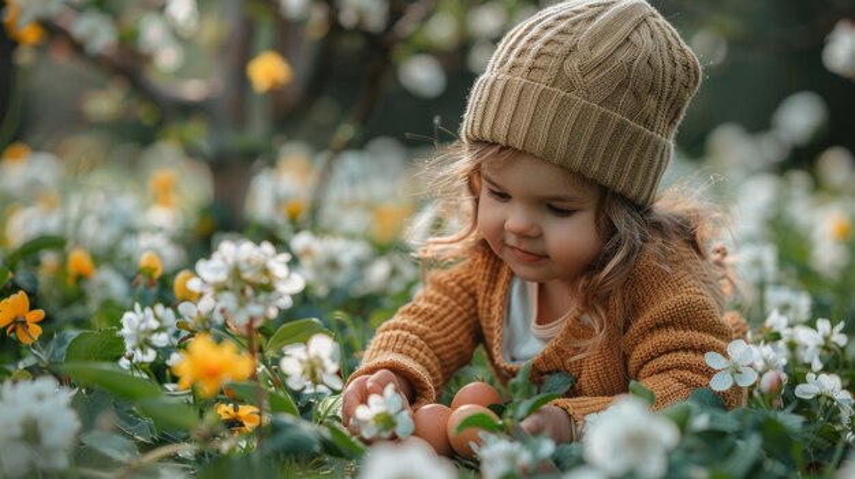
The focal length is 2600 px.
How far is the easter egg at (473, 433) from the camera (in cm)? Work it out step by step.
Opposite edges: (484, 406), (455, 452)
Real size ≈ 4.6 cm
Apparent size = √((484 - 455)² + (452 - 406)²) = 54 px
Distance = focal length × real size / apparent size = 2600 × 4.6 / 54 = 221.5 cm
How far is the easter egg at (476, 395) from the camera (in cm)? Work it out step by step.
Opposite edges: (451, 402), (502, 399)
Real size ≈ 4.4 cm
Apparent size = √((502 - 451)² + (402 - 399)²) = 51 px
Distance = focal length × real size / apparent size = 2600 × 4.4 / 51 = 224.3 cm
